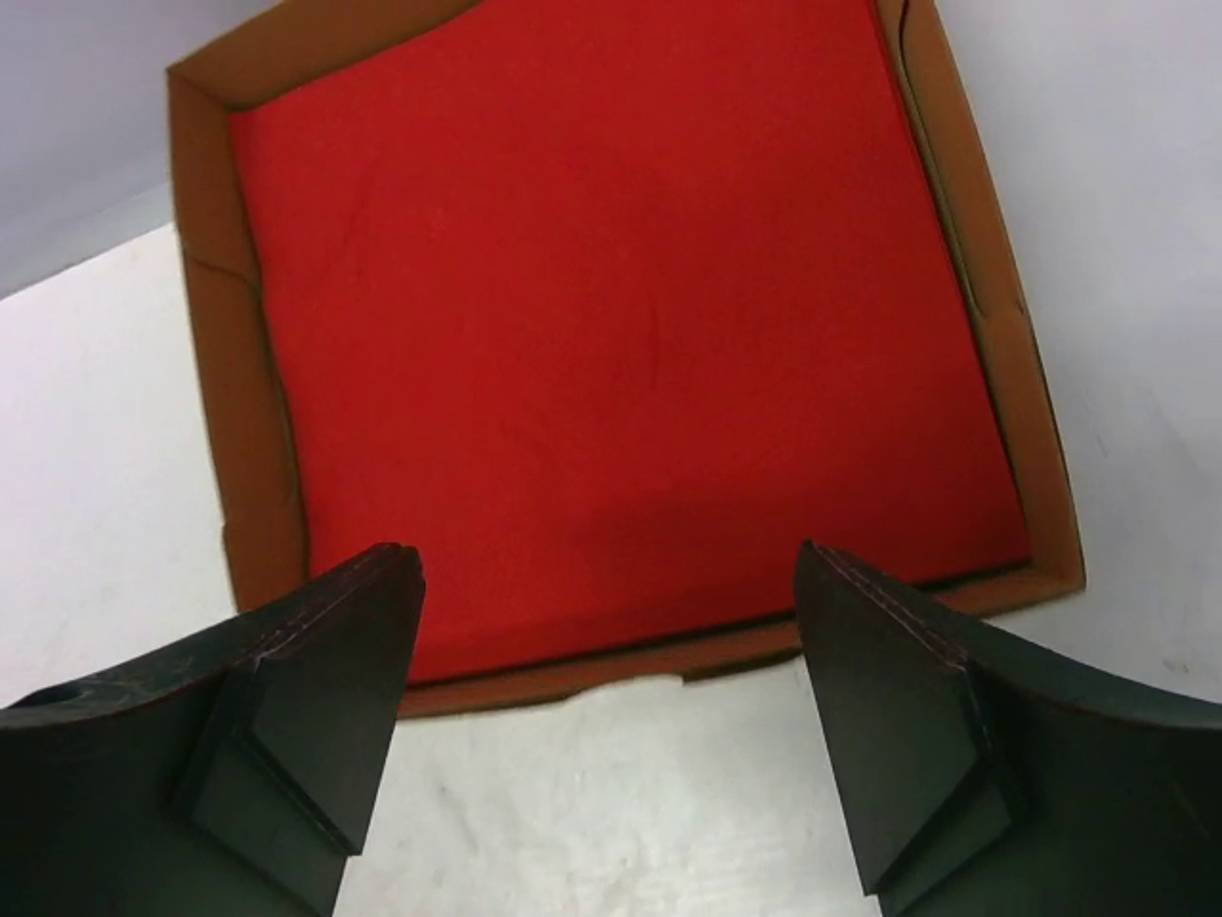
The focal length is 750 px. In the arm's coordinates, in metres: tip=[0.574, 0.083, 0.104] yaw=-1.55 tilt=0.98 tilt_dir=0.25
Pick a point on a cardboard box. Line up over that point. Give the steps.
Cardboard box: at (302, 39)
Going straight down, the gripper lands at: (668, 538)
Offset right in the image ≈ -0.113 m
Offset up in the image ≈ 0.154 m
Image right, in the arm's axes = (cos(yaw), sin(yaw)) = (cos(-1.55), sin(-1.55)) = (0.021, -1.000)
Image up, in the arm's axes = (-sin(yaw), cos(yaw)) = (1.000, 0.021)
Move = offset right · image right + offset up · image up = -0.113 · (0.021, -1.000) + 0.154 · (1.000, 0.021) = (0.152, 0.116) m
Goal = tip + move = (0.574, 0.083) + (0.152, 0.116) = (0.726, 0.199) m
Length of the move = √(0.152² + 0.116²) = 0.191 m
Lined up before the move (within 0.02 m)? 0.191 ≥ 0.02, so no
